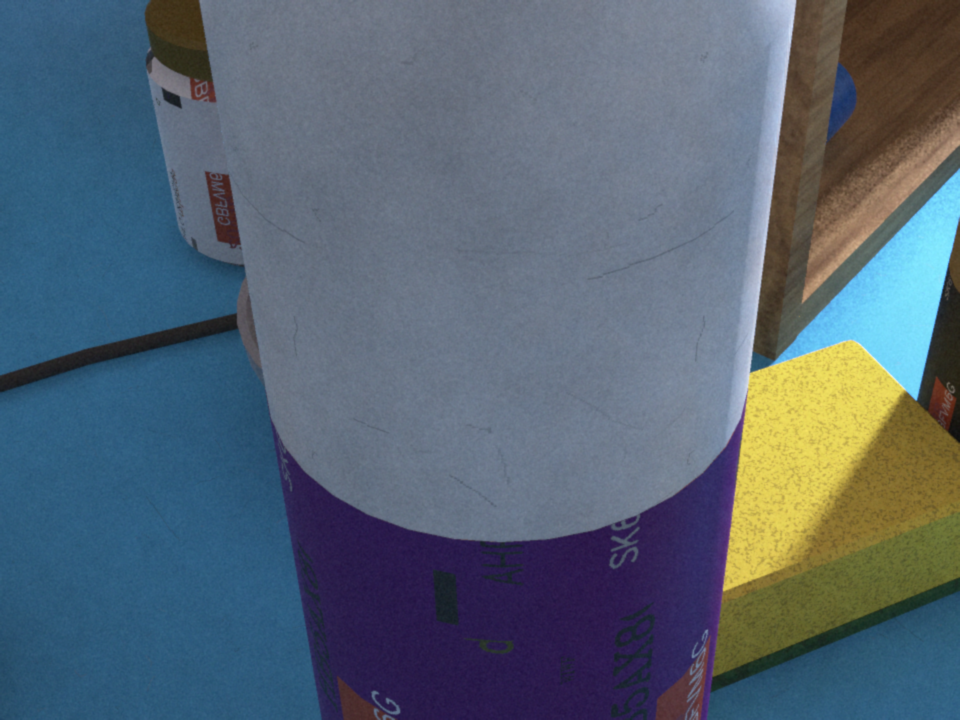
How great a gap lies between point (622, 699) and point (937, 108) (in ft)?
1.291

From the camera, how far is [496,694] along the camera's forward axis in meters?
0.261

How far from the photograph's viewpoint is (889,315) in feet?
1.689

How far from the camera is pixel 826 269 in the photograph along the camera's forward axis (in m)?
0.512

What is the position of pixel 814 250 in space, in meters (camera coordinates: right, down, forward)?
(0.120, -0.039, 0.520)

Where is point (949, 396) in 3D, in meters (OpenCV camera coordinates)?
(0.133, 0.010, 0.411)

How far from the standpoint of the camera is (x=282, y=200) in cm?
20.6

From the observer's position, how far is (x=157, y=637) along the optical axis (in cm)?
41.6

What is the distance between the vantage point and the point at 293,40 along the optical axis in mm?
189

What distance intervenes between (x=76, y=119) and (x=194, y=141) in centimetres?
14.7

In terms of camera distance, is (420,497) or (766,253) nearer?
(420,497)

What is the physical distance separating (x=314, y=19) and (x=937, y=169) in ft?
1.386

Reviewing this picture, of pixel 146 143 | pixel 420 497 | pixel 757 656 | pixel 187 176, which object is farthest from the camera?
pixel 146 143

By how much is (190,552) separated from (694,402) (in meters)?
0.249

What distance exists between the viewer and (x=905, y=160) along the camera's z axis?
56.2 centimetres

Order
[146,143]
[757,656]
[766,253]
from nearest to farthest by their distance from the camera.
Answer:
[757,656] → [766,253] → [146,143]

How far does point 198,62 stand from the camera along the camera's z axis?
0.487 metres

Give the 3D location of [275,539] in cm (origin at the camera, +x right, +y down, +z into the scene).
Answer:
(-6.2, 5.5, 44.3)

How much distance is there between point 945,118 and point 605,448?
412 mm

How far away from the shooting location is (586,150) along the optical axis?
0.612ft

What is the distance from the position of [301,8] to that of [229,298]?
0.353 m

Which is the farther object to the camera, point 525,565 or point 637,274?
point 525,565
